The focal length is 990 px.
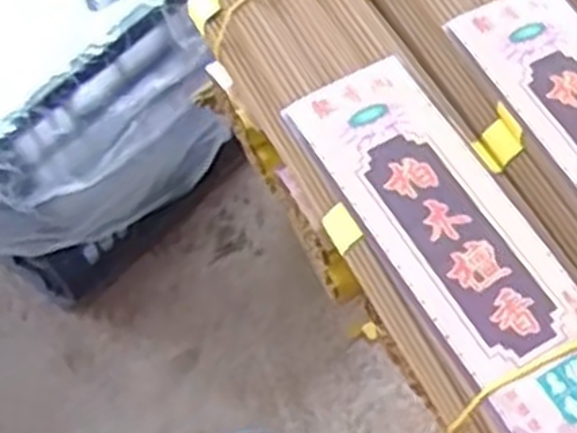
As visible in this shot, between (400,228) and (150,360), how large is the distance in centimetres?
66.6

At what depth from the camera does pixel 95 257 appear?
1078 mm

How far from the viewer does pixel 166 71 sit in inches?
37.23

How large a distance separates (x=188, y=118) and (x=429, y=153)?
0.554m

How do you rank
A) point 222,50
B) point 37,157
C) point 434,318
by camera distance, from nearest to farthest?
point 434,318 < point 222,50 < point 37,157

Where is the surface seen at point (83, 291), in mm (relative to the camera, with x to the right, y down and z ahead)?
(-215, 80, 1093)

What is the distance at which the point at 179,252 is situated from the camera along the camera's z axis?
3.629ft

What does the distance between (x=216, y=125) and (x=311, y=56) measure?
0.466 m

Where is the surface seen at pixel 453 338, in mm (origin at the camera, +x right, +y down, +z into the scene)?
(65, 48, 382)

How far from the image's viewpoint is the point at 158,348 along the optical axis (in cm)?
103.7

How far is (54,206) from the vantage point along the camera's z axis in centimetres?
88.0

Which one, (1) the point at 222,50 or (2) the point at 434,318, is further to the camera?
(1) the point at 222,50

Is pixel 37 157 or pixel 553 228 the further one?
pixel 37 157

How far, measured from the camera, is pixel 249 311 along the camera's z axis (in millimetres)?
1022

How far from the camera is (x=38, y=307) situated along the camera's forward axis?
1081 millimetres

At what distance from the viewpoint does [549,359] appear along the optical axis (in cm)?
36.5

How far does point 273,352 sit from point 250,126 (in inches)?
20.59

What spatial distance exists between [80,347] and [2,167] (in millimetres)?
275

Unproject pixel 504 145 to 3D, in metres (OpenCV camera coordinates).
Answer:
(0.100, -0.033, 0.449)

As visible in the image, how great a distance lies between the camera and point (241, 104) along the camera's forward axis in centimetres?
52.9

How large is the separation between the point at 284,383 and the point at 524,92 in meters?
0.615

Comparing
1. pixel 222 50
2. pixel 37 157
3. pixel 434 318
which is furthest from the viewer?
pixel 37 157
